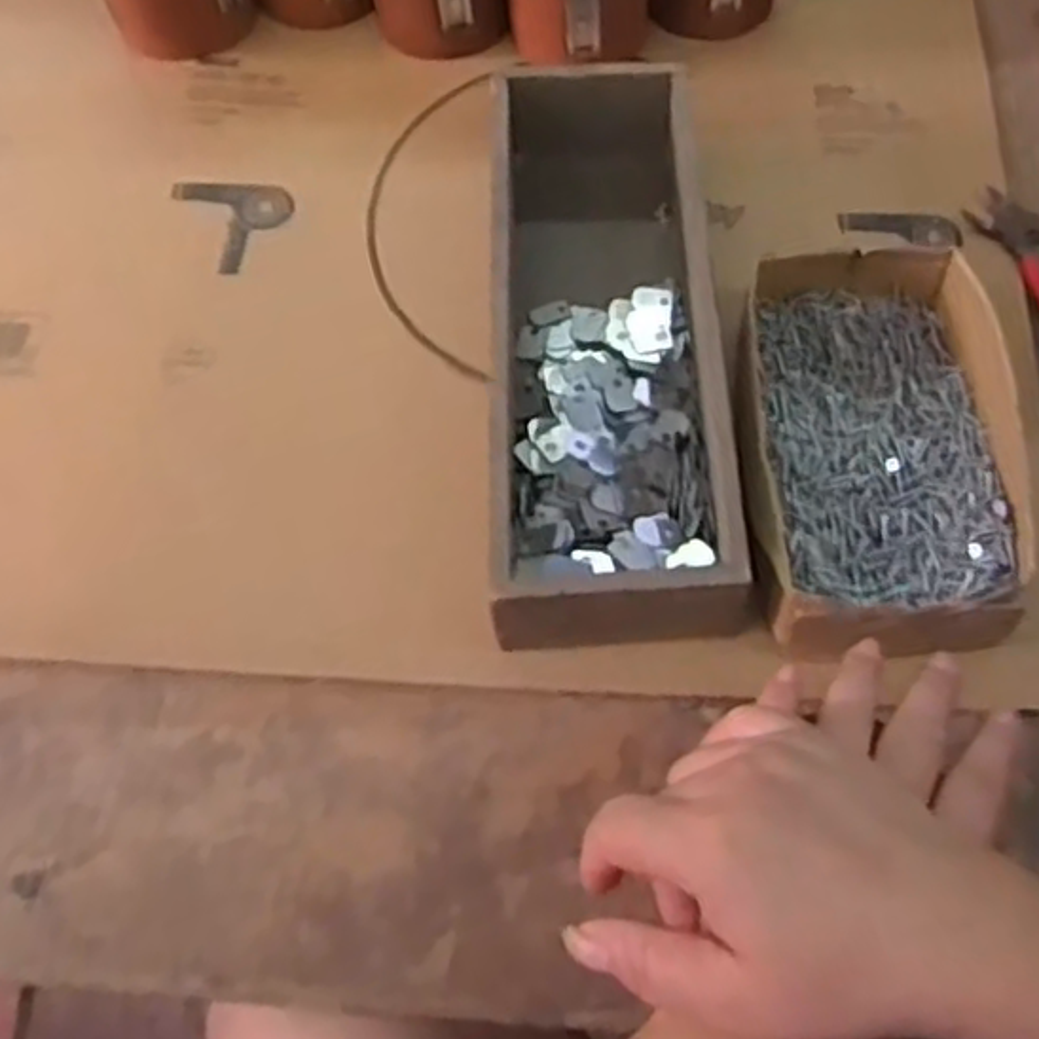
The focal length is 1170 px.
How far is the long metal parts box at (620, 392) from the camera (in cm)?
53.5
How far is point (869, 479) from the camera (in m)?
0.491
